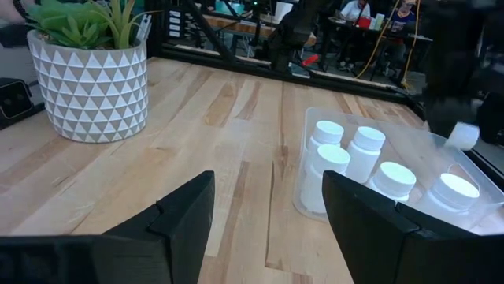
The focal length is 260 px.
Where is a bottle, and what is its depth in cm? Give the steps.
Position in the image: (365, 146)
Endpoints: (348, 146), (376, 160)
Apparent size = √((376 − 348)² + (160 − 146)²) = 31 px
Real size ≈ 3.8 cm
Depth = focal length × real size ÷ apparent size = 260 × 3.8 ÷ 31 = 31.9 cm
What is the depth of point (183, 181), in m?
0.313
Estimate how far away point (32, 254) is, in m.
0.034
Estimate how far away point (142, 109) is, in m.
0.375
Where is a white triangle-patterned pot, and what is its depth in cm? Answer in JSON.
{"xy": [91, 80], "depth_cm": 29.9}
